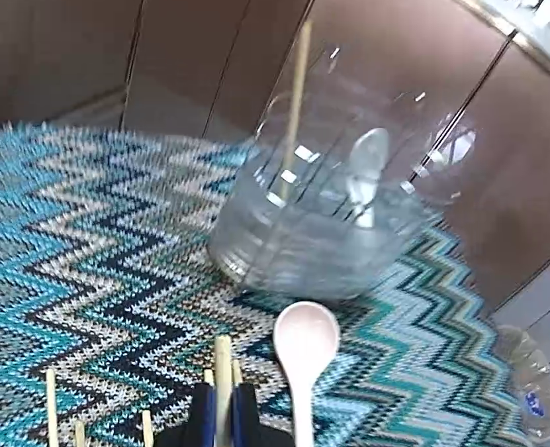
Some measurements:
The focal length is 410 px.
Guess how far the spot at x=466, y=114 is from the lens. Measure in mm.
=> 896
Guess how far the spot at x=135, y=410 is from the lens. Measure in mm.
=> 214
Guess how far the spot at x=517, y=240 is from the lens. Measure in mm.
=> 972
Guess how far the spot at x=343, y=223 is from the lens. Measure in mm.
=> 263
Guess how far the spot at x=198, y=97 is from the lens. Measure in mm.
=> 764
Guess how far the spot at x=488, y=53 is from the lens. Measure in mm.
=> 796
